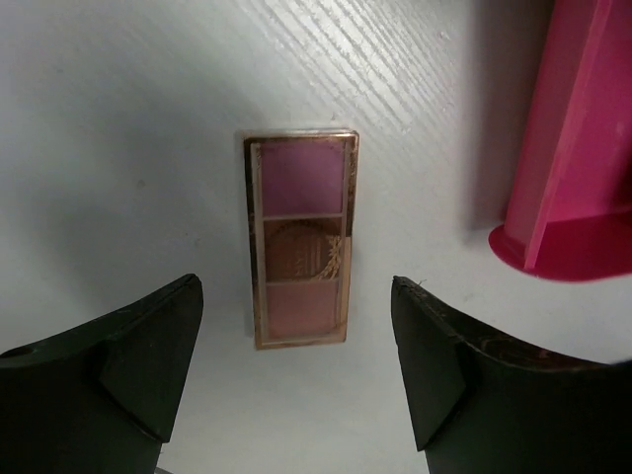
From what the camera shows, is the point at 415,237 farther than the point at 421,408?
Yes

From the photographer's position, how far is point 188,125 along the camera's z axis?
0.149 meters

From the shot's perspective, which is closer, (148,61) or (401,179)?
(148,61)

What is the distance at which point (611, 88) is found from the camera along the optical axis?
0.160m

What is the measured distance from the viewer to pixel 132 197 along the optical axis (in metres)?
0.158

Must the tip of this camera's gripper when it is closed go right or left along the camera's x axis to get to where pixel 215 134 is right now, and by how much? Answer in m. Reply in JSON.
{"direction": "left", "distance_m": 0.031}

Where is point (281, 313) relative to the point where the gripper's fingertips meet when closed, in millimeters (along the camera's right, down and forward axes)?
(-7, 18, 36)

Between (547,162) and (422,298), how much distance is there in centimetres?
7.4

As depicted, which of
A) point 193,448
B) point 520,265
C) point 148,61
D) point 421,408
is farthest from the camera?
point 193,448

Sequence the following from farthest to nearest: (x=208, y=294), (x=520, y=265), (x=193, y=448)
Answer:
(x=193, y=448), (x=208, y=294), (x=520, y=265)

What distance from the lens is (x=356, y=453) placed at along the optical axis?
9.91 inches

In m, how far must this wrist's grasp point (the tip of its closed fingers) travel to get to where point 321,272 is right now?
0.032

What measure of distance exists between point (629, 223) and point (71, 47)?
9.57 inches

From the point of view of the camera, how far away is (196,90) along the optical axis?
5.67 inches

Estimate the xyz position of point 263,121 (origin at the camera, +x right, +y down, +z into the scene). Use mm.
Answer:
(-18, -47, 153)

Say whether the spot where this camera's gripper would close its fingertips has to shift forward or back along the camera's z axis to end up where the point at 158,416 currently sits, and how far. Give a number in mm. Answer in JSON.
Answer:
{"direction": "back", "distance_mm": 41}

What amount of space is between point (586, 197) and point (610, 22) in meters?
0.074

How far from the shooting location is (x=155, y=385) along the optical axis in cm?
10.6

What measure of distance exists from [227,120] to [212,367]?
0.126 metres

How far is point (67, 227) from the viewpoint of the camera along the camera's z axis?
15.9 cm

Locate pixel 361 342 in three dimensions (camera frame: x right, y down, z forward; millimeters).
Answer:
(29, 55, 210)

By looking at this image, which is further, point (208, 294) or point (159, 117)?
point (208, 294)

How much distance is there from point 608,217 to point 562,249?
41mm

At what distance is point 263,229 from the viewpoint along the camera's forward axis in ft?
0.547

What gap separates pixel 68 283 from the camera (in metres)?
0.170

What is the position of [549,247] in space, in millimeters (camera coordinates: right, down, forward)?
(106, 3, 170)

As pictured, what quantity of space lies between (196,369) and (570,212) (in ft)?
0.665
